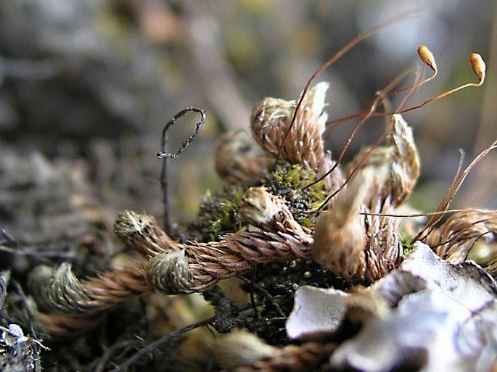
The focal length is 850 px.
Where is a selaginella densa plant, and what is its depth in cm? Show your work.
Location: (280, 213)
Edge pixels: (33, 293), (494, 144)
Size in the image = sqrt((494 - 33)**2 + (293 - 144)**2) = 484 px
True size ~ 3.0 cm
Distance = focal length * true size / size in the image = 850 * 3.0 / 484 = 5.3 cm
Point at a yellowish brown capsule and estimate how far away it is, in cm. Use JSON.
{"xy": [478, 66], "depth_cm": 5.1}
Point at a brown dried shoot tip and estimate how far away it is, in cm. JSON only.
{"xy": [343, 232], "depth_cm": 4.6}
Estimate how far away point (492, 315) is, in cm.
4.6
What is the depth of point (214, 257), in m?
0.05
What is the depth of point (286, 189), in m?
0.05
